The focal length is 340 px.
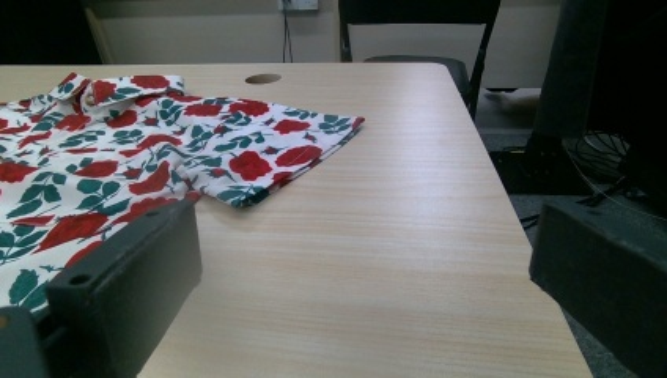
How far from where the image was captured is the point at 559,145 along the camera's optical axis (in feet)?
4.160

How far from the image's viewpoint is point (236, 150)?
0.274 metres

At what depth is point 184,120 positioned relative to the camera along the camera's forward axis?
32.6cm

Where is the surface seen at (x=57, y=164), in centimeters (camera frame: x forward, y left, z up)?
(27.3, 22.1, 1.9)

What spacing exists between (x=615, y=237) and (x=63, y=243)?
24.0 centimetres

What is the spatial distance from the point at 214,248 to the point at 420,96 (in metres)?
0.289

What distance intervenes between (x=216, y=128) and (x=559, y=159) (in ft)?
4.649

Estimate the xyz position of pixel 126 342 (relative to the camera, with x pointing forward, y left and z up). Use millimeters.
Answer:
(62, 38, -28)

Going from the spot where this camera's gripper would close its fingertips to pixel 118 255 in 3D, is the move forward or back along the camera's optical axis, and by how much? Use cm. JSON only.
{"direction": "back", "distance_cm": 5.0}

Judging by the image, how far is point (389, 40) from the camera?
142.2 centimetres

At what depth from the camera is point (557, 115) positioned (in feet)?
3.894

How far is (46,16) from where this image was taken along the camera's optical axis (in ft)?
3.930

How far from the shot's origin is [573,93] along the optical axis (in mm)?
1136

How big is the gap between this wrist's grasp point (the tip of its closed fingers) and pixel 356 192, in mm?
118

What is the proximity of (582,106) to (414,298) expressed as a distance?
131.6cm

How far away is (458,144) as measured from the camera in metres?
0.284

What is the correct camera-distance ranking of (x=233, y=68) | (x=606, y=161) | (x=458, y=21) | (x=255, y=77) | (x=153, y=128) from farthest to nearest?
(x=606, y=161) → (x=458, y=21) → (x=233, y=68) → (x=255, y=77) → (x=153, y=128)

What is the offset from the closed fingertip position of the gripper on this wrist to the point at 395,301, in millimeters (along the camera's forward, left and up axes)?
(44, -20, -45)

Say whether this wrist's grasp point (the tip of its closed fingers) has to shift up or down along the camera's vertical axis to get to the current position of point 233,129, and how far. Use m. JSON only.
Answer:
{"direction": "up", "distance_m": 0.059}

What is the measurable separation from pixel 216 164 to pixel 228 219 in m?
0.057

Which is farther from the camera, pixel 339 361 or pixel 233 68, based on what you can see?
pixel 233 68

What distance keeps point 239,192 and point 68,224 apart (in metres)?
0.101

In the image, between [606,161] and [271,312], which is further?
[606,161]

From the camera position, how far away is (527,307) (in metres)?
0.151

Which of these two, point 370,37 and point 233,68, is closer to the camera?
point 233,68

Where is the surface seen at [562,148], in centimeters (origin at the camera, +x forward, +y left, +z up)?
(128.4, -86.9, 14.8)

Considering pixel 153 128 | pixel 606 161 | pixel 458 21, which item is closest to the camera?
pixel 153 128
